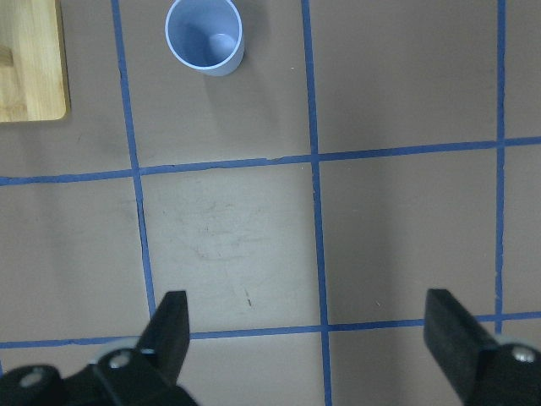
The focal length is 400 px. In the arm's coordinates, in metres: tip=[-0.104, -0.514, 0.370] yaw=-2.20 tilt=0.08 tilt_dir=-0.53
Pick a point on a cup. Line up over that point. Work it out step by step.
Cup: pixel (204, 29)
Where the gripper would land: (295, 196)
Gap right in the picture ≈ -0.106 m
Gap up in the picture ≈ 0.207 m
Picture right, in the arm's axes = (cos(yaw), sin(yaw)) = (cos(-2.20), sin(-2.20)) = (-0.589, -0.808)
Picture up, in the arm's axes = (-sin(yaw), cos(yaw)) = (0.808, -0.589)
Move = gap right * picture right + gap up * picture up = -0.106 * (-0.589, -0.808) + 0.207 * (0.808, -0.589) = (0.230, -0.036) m
Goal = tip + move = (-0.104, -0.514) + (0.230, -0.036) = (0.126, -0.550) m
Length of the move = sqrt(0.230^2 + (-0.036)^2) = 0.233 m
Lined up before the move (within 0.02 m)? 0.233 >= 0.02, so no
